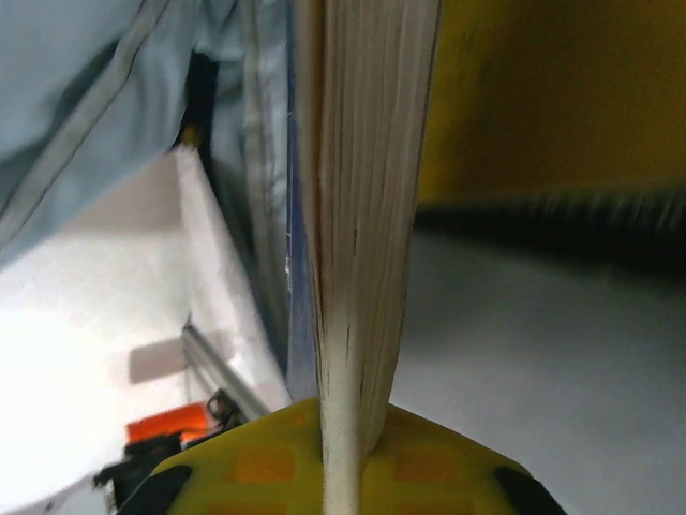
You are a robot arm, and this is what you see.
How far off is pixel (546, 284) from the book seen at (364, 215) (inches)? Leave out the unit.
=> 4.3
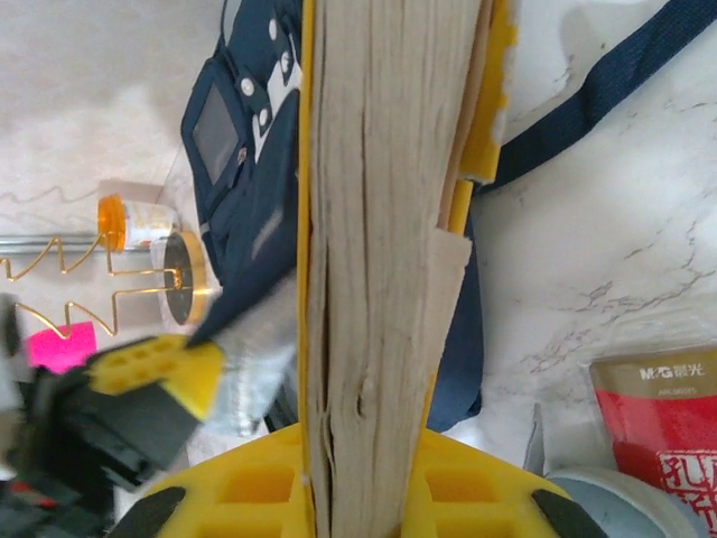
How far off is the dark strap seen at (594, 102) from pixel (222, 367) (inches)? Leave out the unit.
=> 9.3
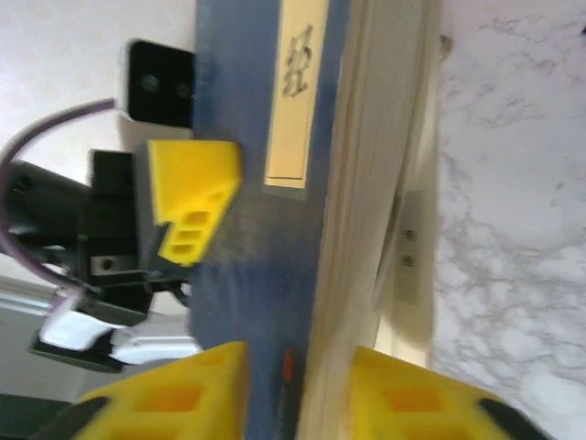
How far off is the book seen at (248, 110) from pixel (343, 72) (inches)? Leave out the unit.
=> 2.0
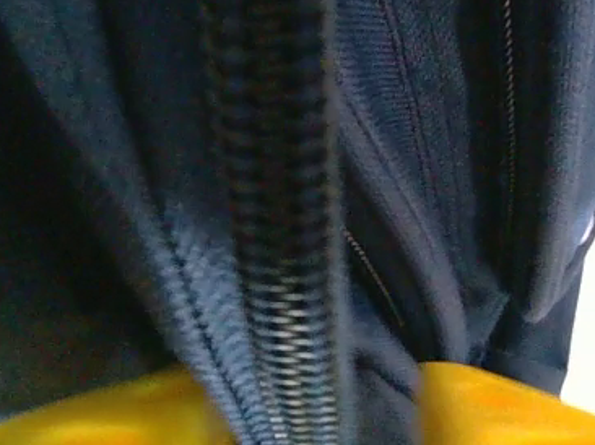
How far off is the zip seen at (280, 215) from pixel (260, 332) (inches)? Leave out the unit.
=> 0.6
